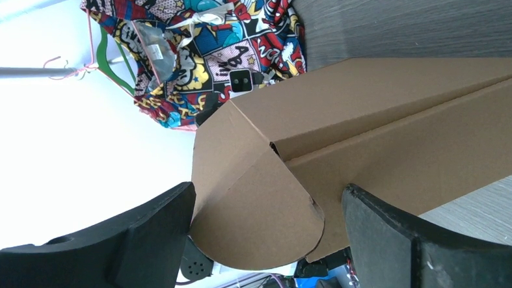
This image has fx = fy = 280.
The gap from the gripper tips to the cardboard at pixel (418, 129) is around 8.1 cm.
